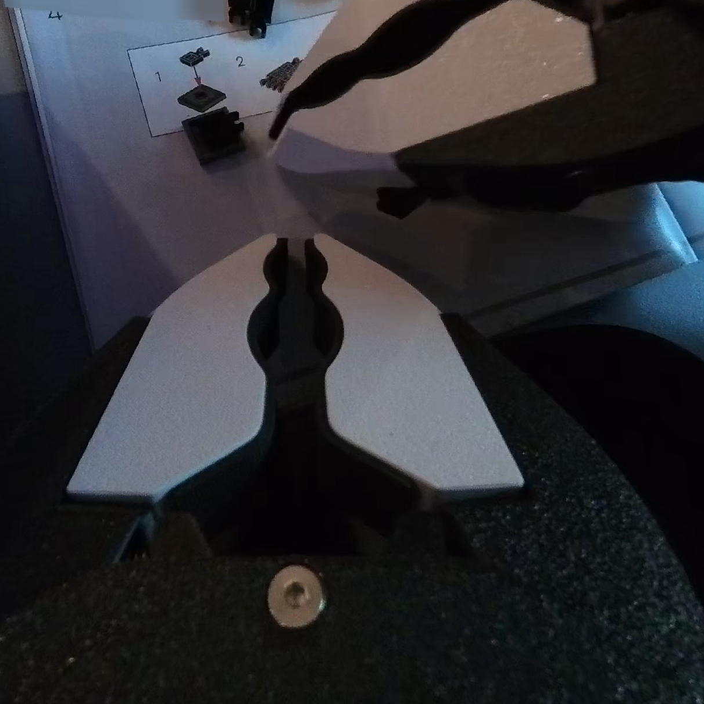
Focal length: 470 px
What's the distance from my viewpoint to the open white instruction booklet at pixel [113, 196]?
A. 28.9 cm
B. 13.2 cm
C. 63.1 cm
B
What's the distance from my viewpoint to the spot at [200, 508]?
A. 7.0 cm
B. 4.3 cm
A
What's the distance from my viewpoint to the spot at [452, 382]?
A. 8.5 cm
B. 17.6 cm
A
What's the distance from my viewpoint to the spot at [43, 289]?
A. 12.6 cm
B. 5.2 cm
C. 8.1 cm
A
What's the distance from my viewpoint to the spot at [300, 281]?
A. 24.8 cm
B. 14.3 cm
B
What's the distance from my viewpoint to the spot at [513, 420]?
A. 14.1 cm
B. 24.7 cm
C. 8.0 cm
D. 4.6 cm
C
